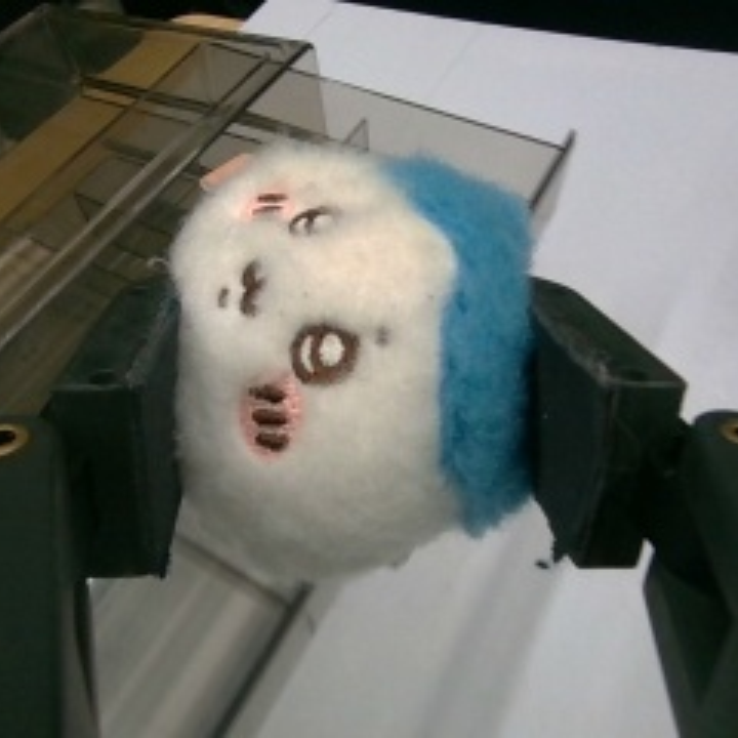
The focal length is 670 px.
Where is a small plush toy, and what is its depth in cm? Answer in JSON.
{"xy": [349, 253], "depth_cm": 9.4}
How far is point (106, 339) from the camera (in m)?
0.09
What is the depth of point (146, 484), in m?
0.08
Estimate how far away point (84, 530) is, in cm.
8.0
